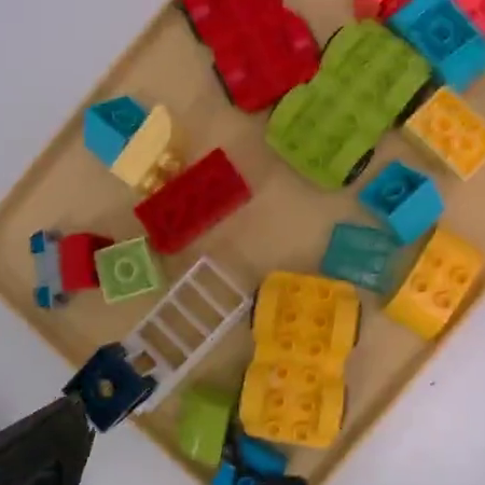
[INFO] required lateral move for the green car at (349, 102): right
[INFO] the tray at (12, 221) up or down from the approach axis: down
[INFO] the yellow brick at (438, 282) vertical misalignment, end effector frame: down: 4.3 cm
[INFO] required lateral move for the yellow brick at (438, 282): right
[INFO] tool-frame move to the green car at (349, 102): right: 3.5 cm, up: 4.8 cm, forward: 19.2 cm
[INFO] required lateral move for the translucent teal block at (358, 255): right
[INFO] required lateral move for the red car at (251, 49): left
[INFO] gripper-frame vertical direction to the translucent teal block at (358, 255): down
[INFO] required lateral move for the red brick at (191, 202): left
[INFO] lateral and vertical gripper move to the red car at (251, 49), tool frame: left: 2.3 cm, up: 7.7 cm
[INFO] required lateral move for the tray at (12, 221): left
